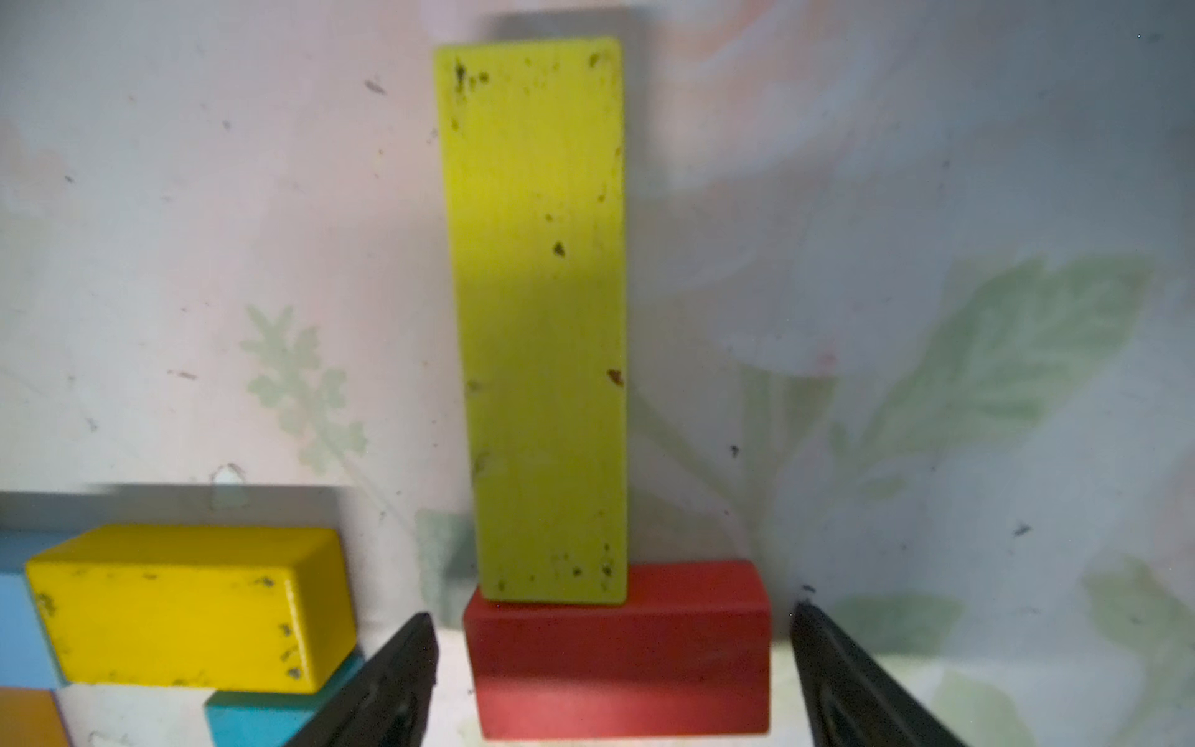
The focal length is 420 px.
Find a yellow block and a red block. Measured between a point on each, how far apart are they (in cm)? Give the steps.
Yellow block: at (529, 99), depth: about 6.4 cm
Red block: at (649, 667), depth: about 8.3 cm
Offset in the image plane: about 9.5 cm
Depth offset = 8.3 - 6.4 = 1.9 cm
Total distance = sqrt(offset in the image plane^2 + depth offset^2) = sqrt(9.5^2 + 1.9^2) = 9.7 cm
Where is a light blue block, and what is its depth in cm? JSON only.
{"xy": [251, 719], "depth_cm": 9.3}
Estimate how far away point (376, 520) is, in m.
0.096
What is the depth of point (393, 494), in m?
0.094
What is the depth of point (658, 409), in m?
0.086
